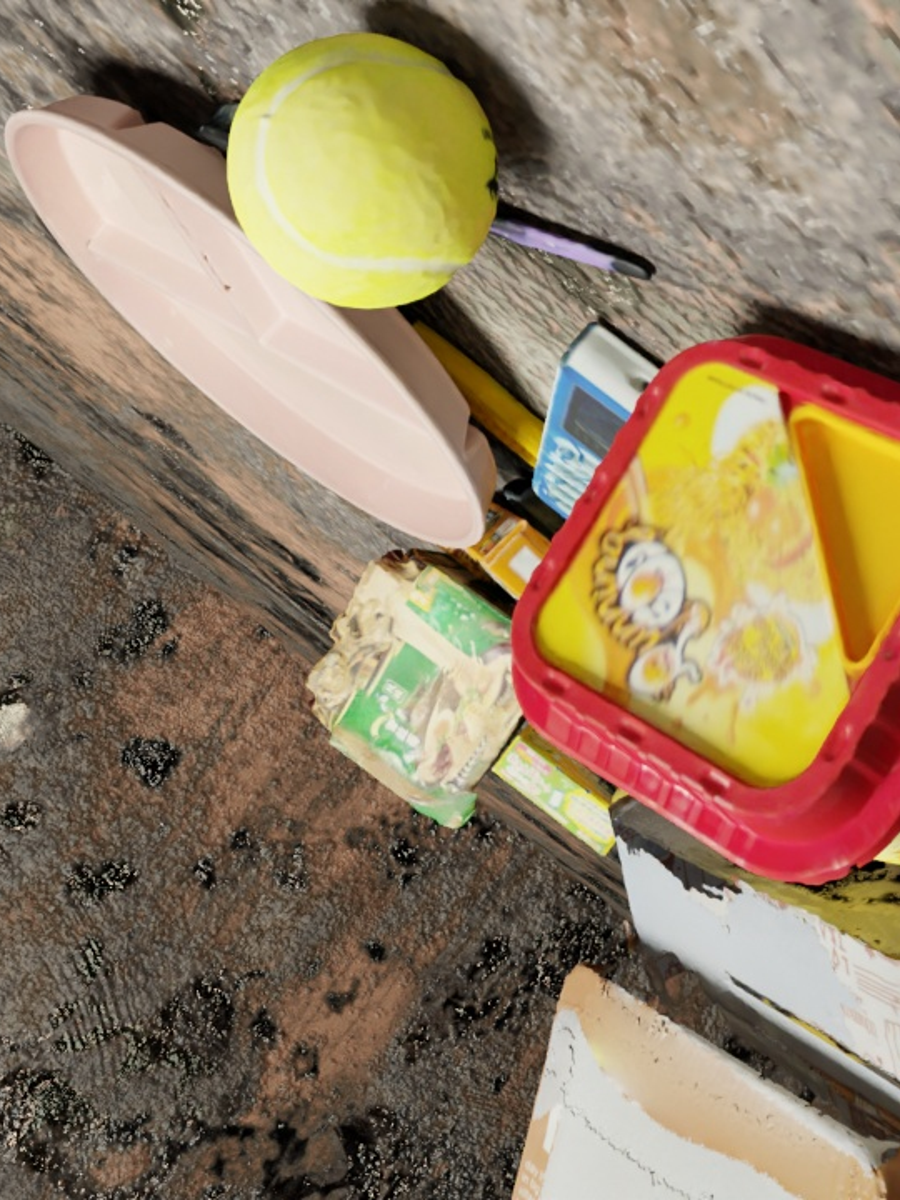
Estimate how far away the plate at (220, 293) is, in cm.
59.4
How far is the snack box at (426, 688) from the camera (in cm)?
83.6
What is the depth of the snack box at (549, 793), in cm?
98.1
